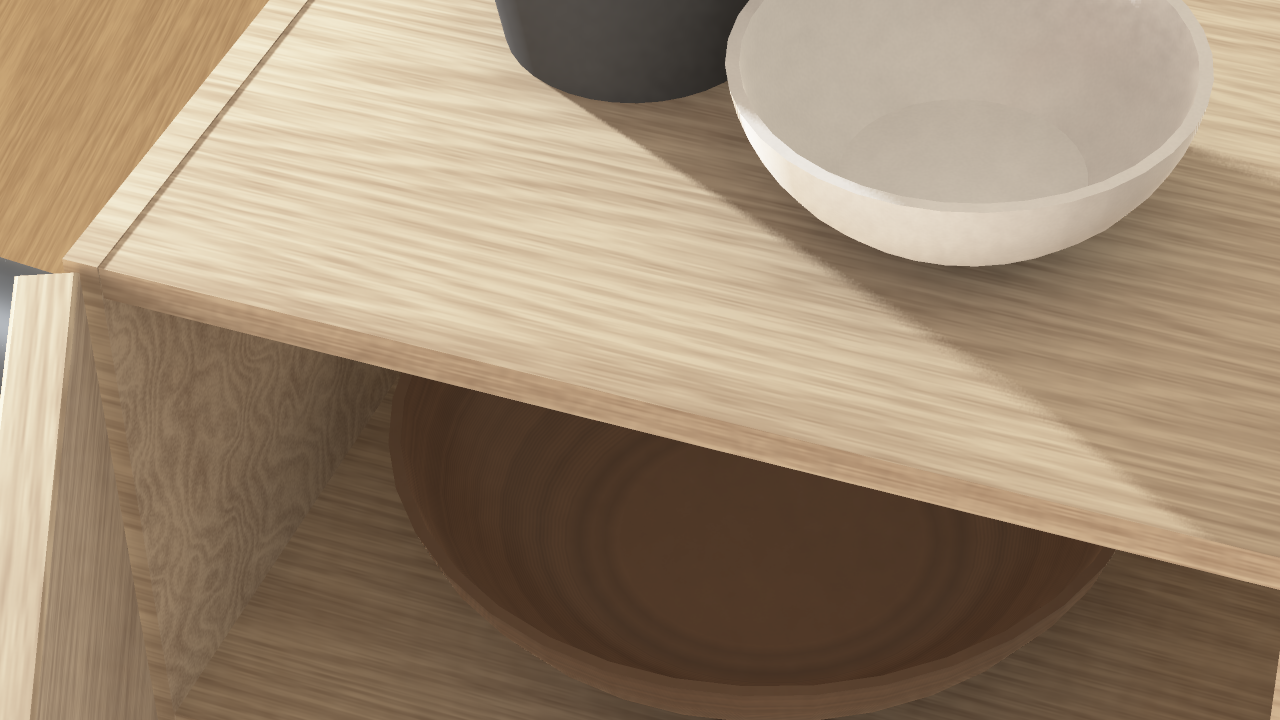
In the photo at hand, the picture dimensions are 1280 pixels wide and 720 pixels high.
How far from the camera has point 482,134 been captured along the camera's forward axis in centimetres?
77.7

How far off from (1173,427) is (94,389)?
238 mm

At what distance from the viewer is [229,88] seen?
792 mm

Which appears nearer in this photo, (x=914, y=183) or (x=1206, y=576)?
(x=914, y=183)

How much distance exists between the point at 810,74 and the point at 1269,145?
0.341 ft

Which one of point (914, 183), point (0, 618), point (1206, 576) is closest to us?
point (0, 618)

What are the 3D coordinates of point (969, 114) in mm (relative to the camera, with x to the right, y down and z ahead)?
(74, -55, 771)

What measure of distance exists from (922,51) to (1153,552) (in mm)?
150

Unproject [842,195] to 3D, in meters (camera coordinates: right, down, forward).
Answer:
(0.042, -0.034, 0.705)

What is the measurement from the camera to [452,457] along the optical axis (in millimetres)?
869

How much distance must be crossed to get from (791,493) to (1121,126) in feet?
0.558

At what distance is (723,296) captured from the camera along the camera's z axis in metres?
0.733

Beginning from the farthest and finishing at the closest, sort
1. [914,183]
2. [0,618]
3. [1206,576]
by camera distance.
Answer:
[1206,576]
[914,183]
[0,618]

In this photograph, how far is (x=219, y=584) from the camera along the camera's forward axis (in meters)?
0.848

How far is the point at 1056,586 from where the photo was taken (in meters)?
0.831

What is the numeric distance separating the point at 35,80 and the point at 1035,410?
291.6cm

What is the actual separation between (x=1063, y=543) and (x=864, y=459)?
167mm

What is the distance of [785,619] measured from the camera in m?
0.853

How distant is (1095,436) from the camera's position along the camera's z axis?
69.7 centimetres

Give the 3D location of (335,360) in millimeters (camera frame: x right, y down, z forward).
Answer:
(-79, 0, 886)

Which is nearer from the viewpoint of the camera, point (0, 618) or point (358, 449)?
point (0, 618)

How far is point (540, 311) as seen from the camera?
0.731 metres
